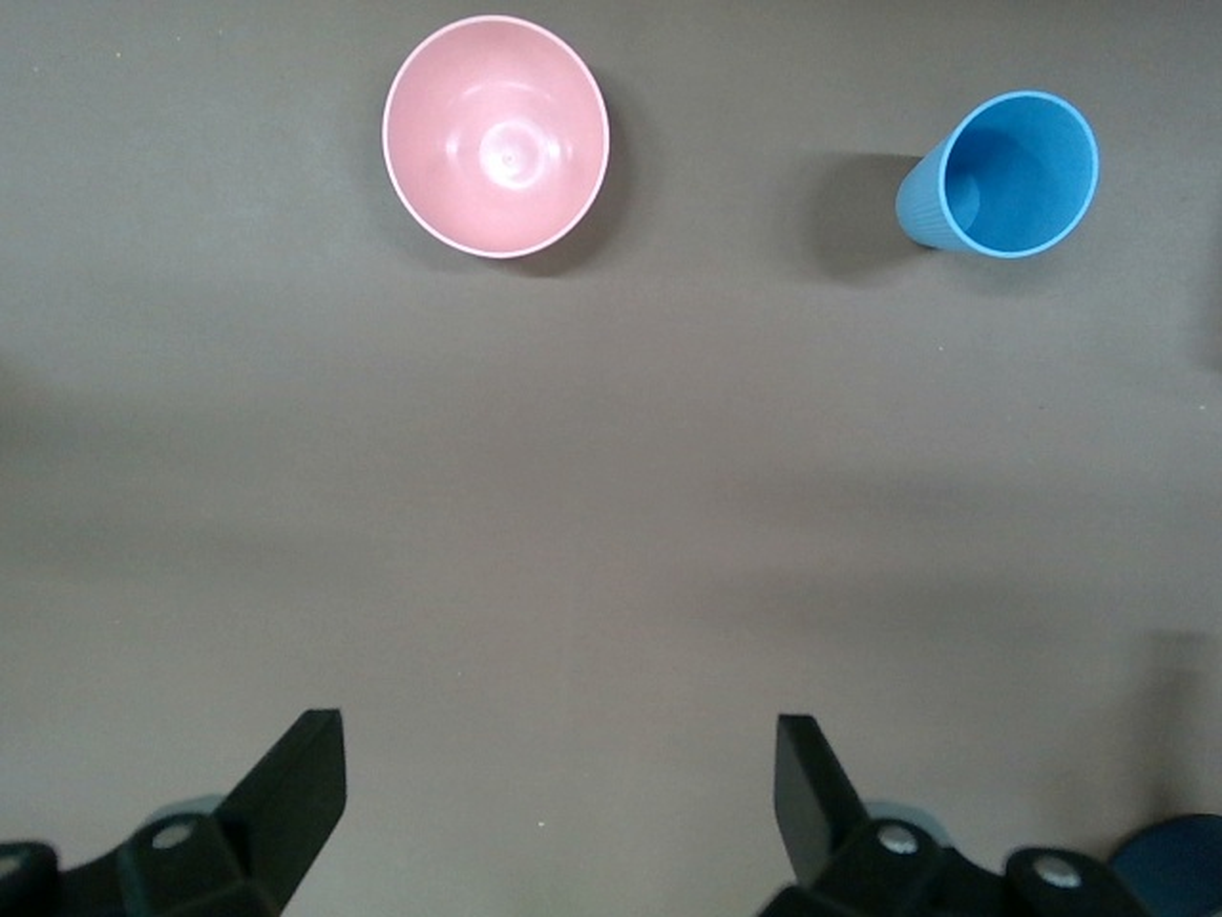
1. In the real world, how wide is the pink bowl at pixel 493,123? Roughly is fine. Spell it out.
five inches
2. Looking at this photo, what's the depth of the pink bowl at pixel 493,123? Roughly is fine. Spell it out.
nineteen inches
